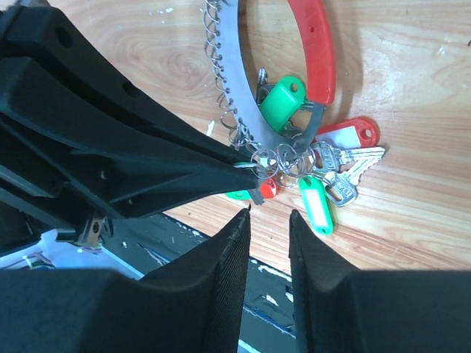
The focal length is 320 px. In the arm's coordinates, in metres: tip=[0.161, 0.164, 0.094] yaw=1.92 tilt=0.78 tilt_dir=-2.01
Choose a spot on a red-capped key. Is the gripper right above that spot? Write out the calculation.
Red-capped key: at (350, 134)
Spot straight below the gripper: (343, 170)
Gap right in the picture ~ 0.005 m
Gap up in the picture ~ 0.025 m
Picture right, in the arm's axes = (cos(yaw), sin(yaw)) = (cos(1.92), sin(1.92)) = (-0.342, 0.940)
Picture up, in the arm's axes = (-sin(yaw), cos(yaw)) = (-0.940, -0.342)
Move = gap right * picture right + gap up * picture up = 0.005 * (-0.342, 0.940) + 0.025 * (-0.940, -0.342) = (-0.025, -0.004) m
Goal = tip + move = (0.161, 0.164) + (-0.025, -0.004) = (0.136, 0.160) m
Distance to move = sqrt((-0.025)**2 + (-0.004)**2) = 0.025 m
Lined up (within 0.02 m)? 0.025 >= 0.02, so no
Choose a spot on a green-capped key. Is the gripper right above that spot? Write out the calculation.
Green-capped key: at (283, 101)
Spot straight below the gripper: (343, 170)
Gap right in the picture ~ -0.041 m
Gap up in the picture ~ 0.044 m
Picture right, in the arm's axes = (cos(yaw), sin(yaw)) = (cos(1.92), sin(1.92)) = (-0.342, 0.940)
Picture up, in the arm's axes = (-sin(yaw), cos(yaw)) = (-0.940, -0.342)
Move = gap right * picture right + gap up * picture up = -0.041 * (-0.342, 0.940) + 0.044 * (-0.940, -0.342) = (-0.027, -0.054) m
Goal = tip + move = (0.161, 0.164) + (-0.027, -0.054) = (0.134, 0.110) m
Distance to move = sqrt((-0.027)**2 + (-0.054)**2) = 0.060 m
Lined up (within 0.02 m)? 0.060 >= 0.02, so no
